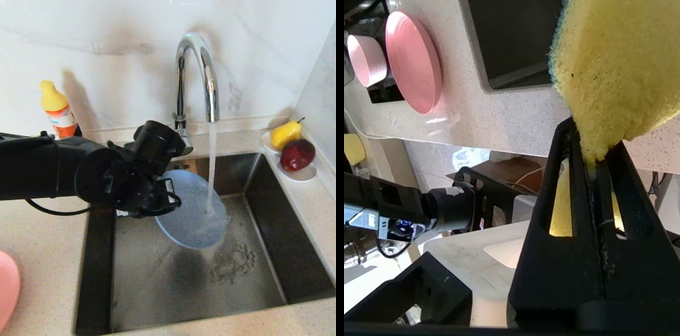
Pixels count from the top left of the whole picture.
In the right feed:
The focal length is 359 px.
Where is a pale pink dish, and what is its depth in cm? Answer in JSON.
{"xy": [364, 59], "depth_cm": 81.2}
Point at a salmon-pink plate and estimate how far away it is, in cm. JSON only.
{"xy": [413, 70], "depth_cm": 72.3}
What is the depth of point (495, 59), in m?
0.602
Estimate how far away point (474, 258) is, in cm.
37.7
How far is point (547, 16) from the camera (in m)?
0.673
